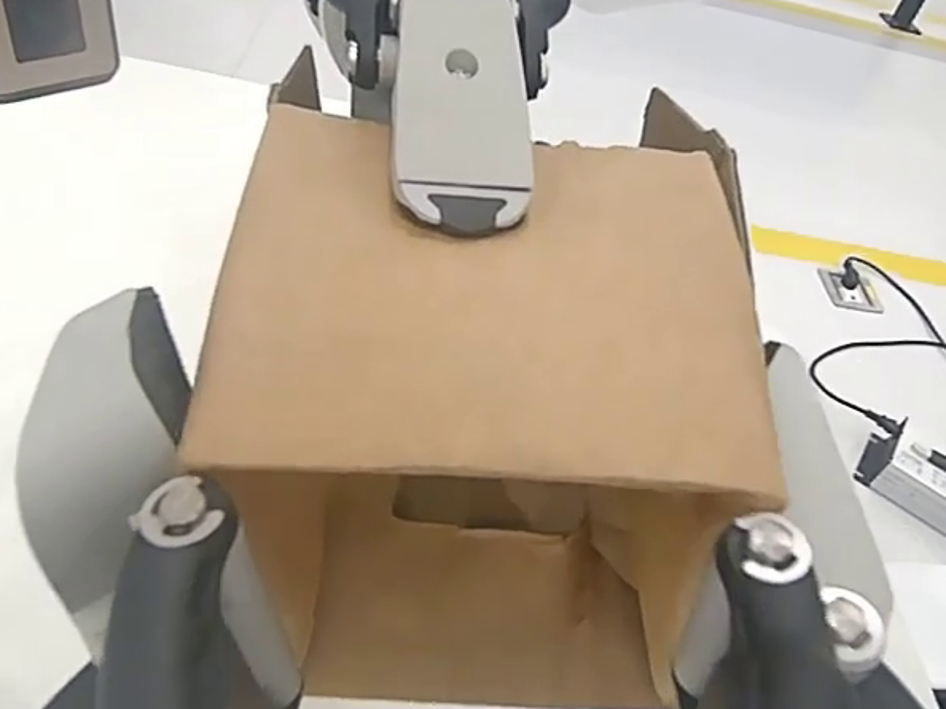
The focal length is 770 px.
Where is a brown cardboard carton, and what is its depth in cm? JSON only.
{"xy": [486, 461], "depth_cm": 9.2}
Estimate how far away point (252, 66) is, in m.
1.824
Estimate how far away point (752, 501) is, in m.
0.095
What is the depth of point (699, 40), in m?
2.527
